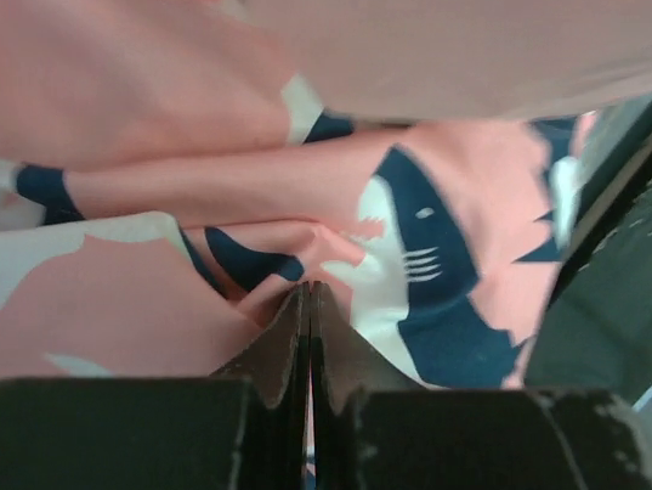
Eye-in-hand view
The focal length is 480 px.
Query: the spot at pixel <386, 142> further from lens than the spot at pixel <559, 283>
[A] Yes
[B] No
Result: B
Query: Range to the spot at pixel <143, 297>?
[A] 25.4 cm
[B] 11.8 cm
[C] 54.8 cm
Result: B
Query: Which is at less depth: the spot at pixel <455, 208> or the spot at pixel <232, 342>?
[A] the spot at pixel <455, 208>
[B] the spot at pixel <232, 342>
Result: B
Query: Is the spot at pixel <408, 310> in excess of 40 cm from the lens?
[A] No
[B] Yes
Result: A
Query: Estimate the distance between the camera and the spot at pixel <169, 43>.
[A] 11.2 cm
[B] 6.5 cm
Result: A
